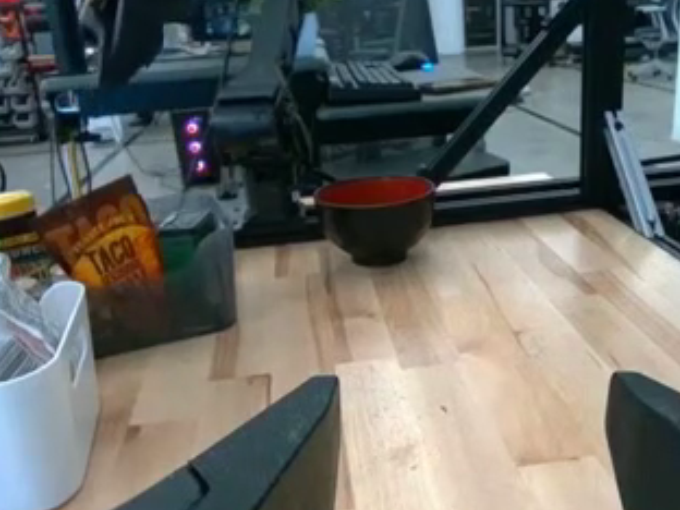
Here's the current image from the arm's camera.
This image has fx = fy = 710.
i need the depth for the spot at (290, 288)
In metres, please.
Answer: 0.646
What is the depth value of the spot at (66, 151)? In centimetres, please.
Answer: 133.6
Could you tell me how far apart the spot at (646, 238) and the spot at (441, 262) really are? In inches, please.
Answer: 8.2
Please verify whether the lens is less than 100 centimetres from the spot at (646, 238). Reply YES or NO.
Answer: YES.
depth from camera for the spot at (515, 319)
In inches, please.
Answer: 21.2
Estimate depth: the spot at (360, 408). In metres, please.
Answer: 0.439
